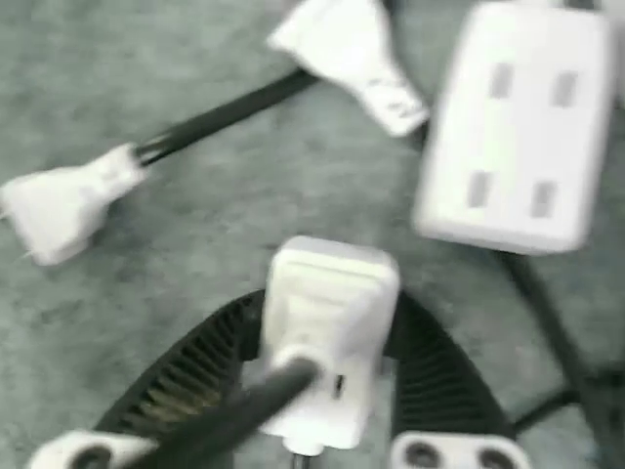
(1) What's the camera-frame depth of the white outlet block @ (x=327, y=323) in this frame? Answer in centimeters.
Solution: 10.8 centimeters.
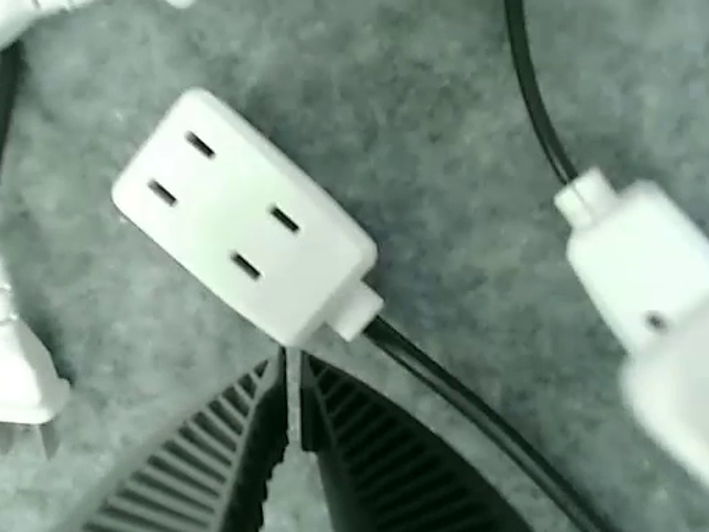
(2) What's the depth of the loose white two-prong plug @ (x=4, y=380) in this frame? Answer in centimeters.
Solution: 12.7 centimeters.
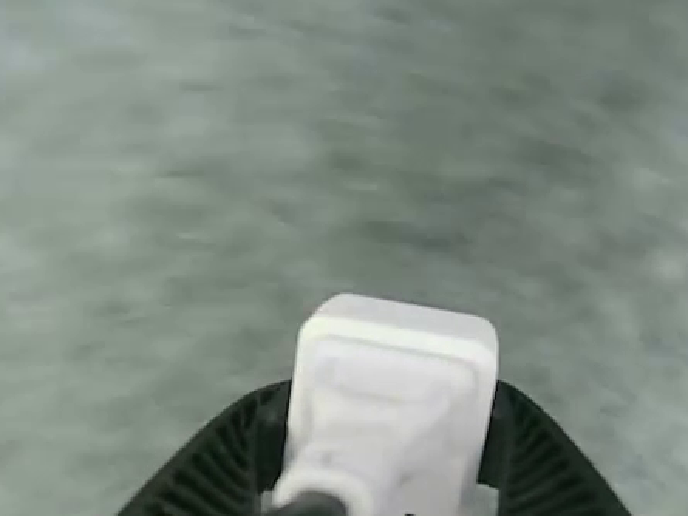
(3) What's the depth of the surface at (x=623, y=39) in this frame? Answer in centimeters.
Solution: 16.0 centimeters.
